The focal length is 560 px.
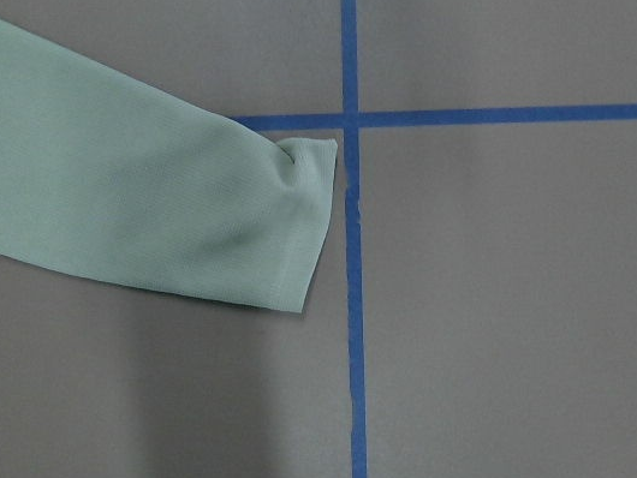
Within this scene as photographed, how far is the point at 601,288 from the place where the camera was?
36.6 centimetres

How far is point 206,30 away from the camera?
369 mm

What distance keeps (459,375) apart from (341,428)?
0.283 ft

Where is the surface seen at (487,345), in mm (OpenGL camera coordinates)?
(112, -71, -369)

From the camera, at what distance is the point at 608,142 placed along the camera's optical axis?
0.364 m

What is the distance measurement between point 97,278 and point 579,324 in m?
0.322

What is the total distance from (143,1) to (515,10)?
0.245m

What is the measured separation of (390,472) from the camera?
0.370 meters

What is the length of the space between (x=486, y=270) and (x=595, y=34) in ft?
0.559

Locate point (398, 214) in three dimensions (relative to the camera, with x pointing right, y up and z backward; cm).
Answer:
(5.3, 1.6, -36.9)

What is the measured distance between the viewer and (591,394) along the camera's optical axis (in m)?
0.368

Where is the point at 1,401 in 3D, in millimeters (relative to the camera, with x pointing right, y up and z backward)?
(-215, -110, -376)

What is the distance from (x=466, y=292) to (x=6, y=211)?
313mm

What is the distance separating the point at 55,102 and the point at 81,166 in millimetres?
46

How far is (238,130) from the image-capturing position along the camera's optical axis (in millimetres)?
367

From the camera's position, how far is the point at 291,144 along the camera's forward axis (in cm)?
36.4

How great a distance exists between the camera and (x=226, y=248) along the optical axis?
14.62 inches

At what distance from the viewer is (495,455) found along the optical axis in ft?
1.210
